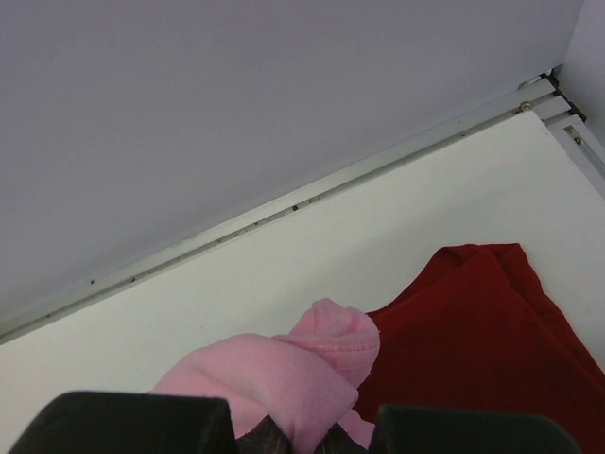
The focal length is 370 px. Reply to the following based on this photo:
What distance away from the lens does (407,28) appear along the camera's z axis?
0.36m

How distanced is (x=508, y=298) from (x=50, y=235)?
0.55m

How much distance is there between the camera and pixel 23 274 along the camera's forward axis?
0.52 meters

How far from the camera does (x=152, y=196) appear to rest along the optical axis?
0.47 meters

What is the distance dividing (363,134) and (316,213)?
98 mm

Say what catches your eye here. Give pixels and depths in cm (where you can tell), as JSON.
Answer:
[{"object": "pink cloth", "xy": [302, 374]}, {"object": "red shirt", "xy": [473, 331], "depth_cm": 31.8}]

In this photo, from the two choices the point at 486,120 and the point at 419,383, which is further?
the point at 486,120

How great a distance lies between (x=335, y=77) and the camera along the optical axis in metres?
0.39

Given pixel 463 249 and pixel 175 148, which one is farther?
pixel 175 148

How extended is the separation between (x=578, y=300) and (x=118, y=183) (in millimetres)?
483

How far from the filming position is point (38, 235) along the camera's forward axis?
489 millimetres

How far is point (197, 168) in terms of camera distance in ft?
1.48

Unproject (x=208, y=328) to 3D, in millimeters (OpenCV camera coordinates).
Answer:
(-102, 114, 413)

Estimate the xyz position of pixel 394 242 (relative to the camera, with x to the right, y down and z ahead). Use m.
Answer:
(0.091, 0.016, 0.362)

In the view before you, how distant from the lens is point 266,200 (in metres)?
0.42

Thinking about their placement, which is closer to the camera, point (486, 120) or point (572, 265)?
point (572, 265)

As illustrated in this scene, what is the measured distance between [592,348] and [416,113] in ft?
0.89

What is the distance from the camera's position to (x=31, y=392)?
48.5 centimetres
